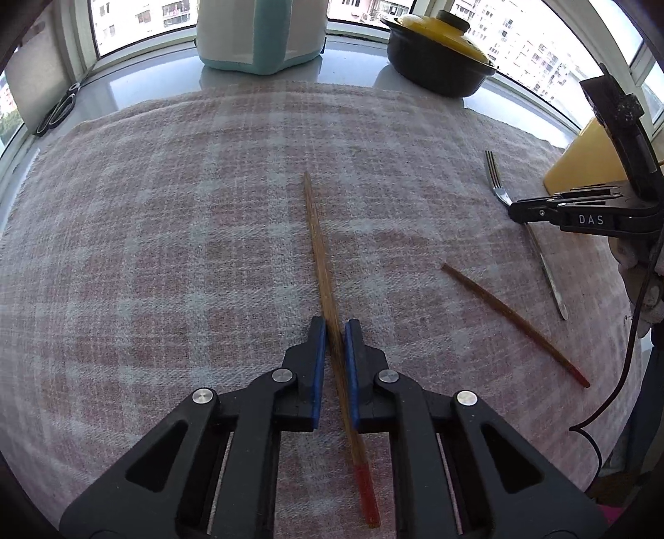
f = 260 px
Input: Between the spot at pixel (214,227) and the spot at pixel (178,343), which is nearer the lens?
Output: The spot at pixel (178,343).
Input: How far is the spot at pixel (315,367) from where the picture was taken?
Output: 8.5cm.
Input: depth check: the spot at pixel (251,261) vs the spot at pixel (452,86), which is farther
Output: The spot at pixel (452,86).
